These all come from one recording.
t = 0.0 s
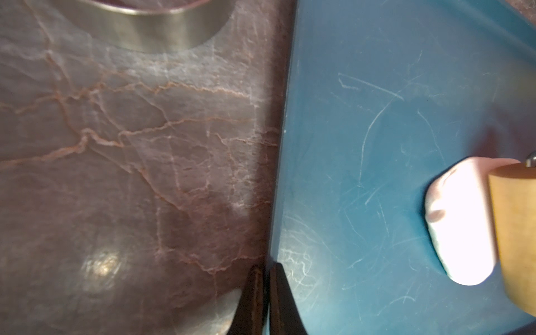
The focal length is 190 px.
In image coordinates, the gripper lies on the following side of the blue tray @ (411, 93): left.
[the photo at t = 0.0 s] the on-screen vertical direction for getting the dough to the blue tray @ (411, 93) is up
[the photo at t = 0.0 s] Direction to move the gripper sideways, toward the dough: right.
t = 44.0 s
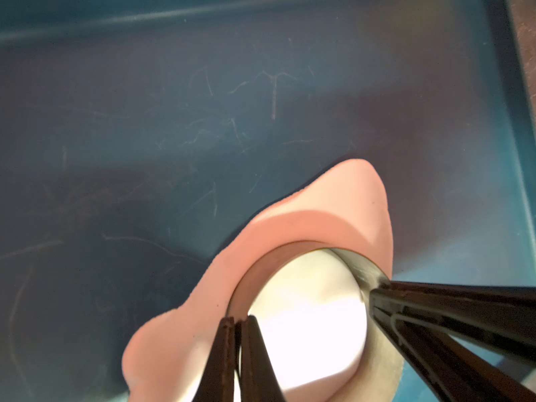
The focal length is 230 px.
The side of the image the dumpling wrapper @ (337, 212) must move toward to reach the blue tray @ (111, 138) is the left.
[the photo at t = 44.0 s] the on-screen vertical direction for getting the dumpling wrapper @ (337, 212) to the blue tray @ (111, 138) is up
